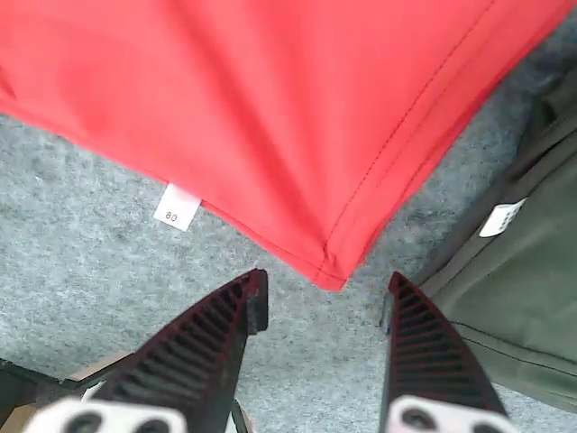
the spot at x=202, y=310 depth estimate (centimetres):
10.9
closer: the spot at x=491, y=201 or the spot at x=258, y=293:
spot at x=258, y=293
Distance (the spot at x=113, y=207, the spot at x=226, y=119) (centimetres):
7.8
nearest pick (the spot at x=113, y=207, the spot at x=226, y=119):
spot at x=226, y=119
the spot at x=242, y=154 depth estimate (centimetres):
16.9
